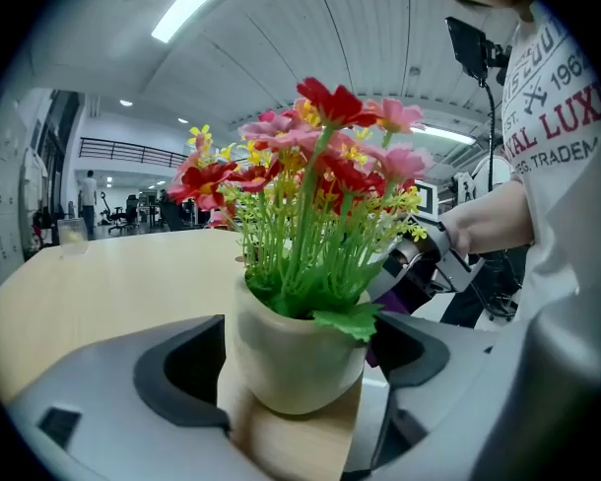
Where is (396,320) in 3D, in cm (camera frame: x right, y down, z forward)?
(6.3, 5.3, 8.1)

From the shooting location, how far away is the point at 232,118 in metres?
2.514

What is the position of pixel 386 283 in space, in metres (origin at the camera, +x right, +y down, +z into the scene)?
(0.088, 0.044, 0.137)

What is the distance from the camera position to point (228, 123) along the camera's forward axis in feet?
8.736

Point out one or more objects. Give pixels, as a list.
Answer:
- flower pot (281, 347)

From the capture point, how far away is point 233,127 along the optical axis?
284.3 cm

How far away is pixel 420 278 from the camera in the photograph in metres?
0.147

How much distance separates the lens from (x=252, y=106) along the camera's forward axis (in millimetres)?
2209

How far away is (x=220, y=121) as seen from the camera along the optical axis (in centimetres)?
254.8

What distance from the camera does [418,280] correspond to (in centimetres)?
14.7

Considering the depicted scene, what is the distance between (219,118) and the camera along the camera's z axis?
243.8 cm
